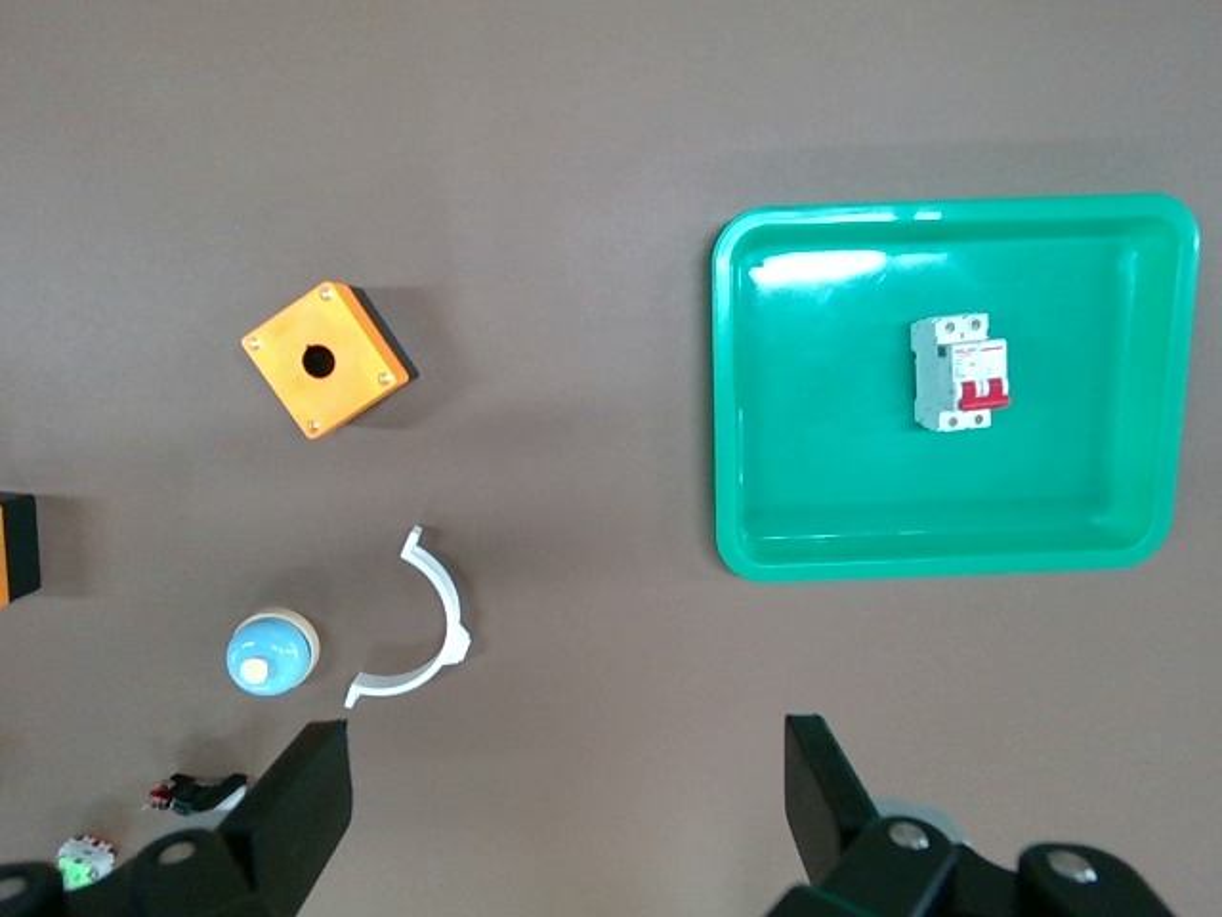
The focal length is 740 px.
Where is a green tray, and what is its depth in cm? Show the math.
Pixel: (743, 383)
Endpoints: (714, 395), (1186, 381)
Size in pixels = sqrt((1186 - 714)^2 + (395 - 381)^2) = 472 px
Real size: about 33.1 cm
Distance = focal length * real size / size in pixels = 740 * 33.1 / 472 = 51.9 cm
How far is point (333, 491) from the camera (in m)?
0.56
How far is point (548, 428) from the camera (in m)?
0.55
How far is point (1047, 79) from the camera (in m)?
0.50
